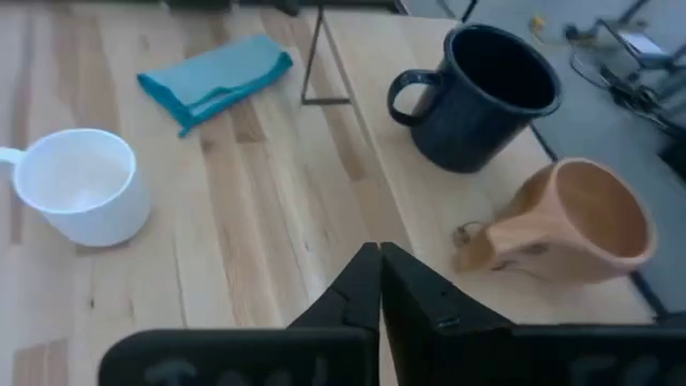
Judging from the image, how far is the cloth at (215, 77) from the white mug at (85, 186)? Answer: 21.5 centimeters
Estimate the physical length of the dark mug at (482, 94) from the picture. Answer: 12.7 centimeters
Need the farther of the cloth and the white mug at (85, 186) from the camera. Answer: the cloth
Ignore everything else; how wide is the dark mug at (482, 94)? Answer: 8.4 centimeters
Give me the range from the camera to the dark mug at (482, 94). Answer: 24.8 centimeters
